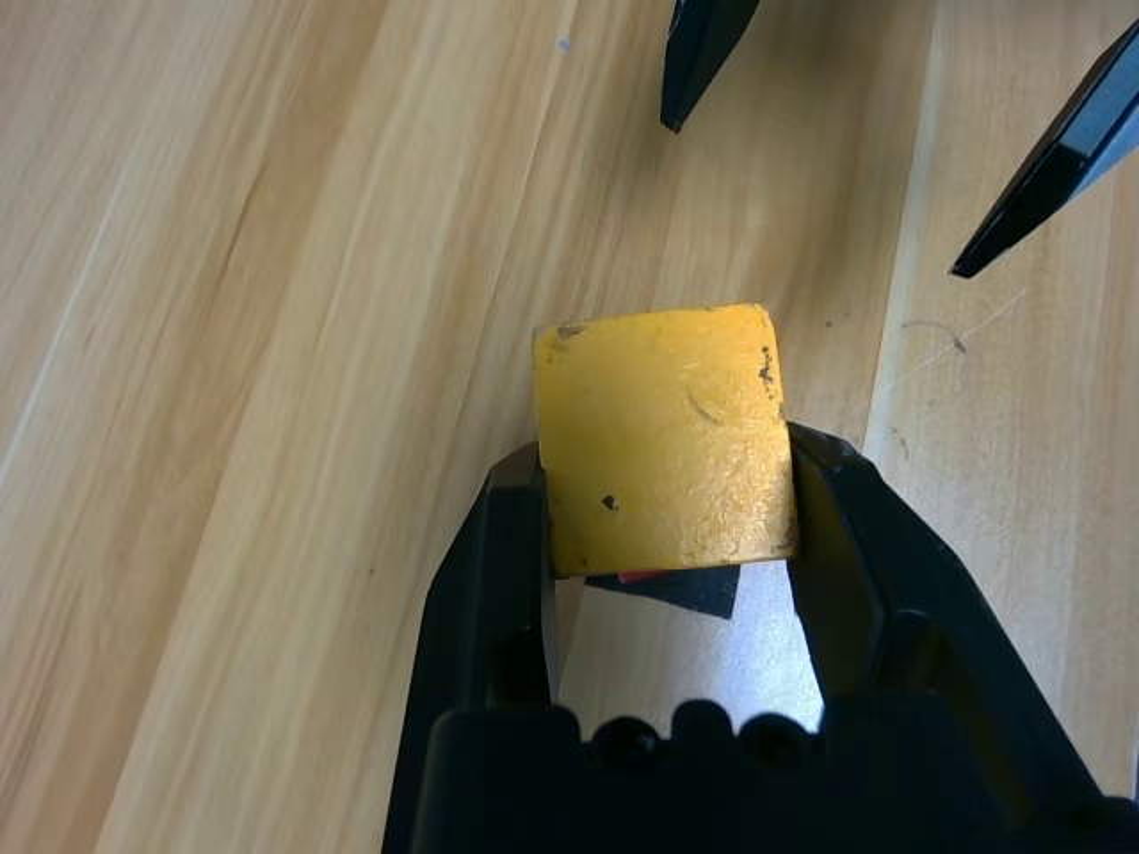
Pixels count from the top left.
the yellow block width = 3.8 centimetres
